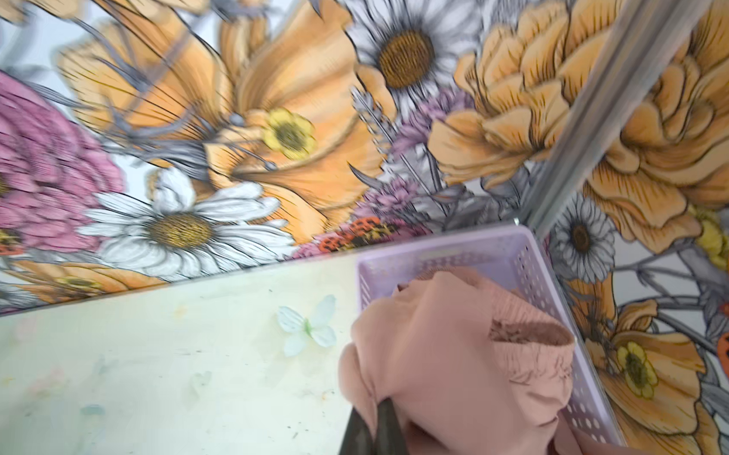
Measured in 3D, the distance from the basket located at [441, 247] to the spot at pixel [669, 53] is 283 mm.
A straight line from the spot at pixel [123, 179] to the spot at pixel [318, 118] would be 253 mm long.
The spot at pixel [256, 158] and the spot at pixel [588, 103] sit about 383 mm from each other.
Given the basket located at [441, 247] and the spot at pixel [130, 74], the farther one from the lens is the basket located at [441, 247].
